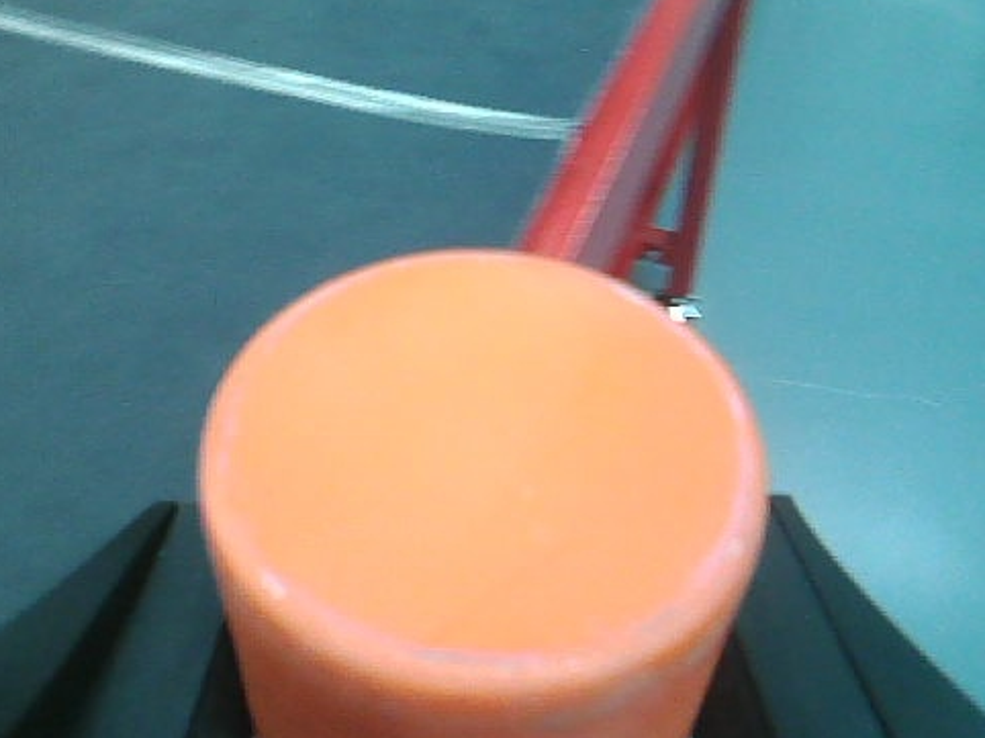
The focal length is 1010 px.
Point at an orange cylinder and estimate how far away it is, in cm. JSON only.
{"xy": [485, 446], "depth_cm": 9.5}
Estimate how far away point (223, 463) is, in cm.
9.0
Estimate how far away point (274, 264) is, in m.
0.603
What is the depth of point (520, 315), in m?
0.107
